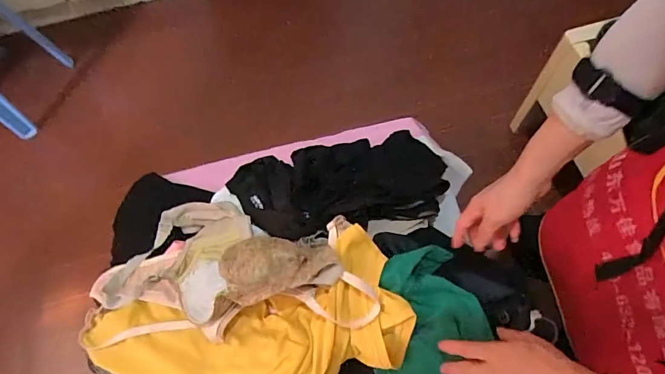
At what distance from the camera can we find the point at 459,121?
48.45 inches

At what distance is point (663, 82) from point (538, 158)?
119 mm

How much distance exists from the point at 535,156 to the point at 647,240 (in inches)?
8.74

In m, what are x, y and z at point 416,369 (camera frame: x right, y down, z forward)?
(0.112, 0.242, 0.551)

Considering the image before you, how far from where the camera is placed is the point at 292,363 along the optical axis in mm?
542

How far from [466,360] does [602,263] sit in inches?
10.30

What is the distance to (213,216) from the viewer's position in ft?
2.235

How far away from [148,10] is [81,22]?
0.247 m

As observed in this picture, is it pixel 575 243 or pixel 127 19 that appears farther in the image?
pixel 127 19

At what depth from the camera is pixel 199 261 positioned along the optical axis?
0.620 meters

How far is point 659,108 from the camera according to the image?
1.190 ft

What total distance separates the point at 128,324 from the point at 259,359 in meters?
0.198

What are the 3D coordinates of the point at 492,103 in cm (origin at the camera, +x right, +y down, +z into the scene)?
(46.0, -24.1, 118.4)

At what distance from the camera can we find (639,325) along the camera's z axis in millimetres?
540

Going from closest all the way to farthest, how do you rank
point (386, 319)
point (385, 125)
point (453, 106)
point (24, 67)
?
point (386, 319), point (385, 125), point (453, 106), point (24, 67)

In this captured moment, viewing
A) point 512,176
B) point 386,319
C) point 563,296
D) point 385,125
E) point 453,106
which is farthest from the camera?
point 453,106

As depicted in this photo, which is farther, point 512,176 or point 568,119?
point 512,176

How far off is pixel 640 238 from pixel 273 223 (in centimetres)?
48.9

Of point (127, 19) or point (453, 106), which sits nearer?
point (453, 106)

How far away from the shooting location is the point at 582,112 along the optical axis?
379 millimetres

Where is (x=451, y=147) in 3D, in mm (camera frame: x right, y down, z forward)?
(370, -125, 1290)

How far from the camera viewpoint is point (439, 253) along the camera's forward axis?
57.2 cm

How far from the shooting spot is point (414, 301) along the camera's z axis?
54.5 centimetres
